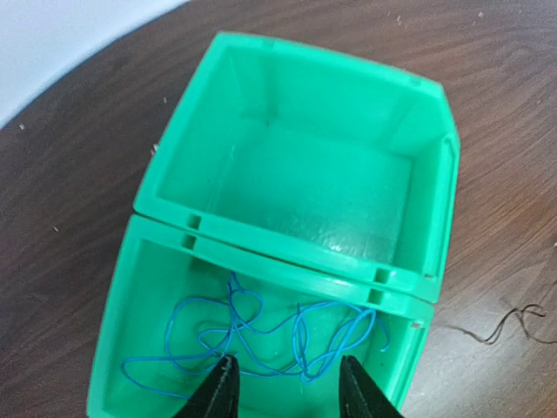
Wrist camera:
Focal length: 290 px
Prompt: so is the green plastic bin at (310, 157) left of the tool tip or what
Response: no

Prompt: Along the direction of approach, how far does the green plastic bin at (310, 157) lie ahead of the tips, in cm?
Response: 15.5

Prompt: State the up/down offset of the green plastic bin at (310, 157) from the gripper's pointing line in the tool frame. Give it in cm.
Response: 3.8 up

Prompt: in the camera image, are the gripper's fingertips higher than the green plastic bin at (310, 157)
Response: no

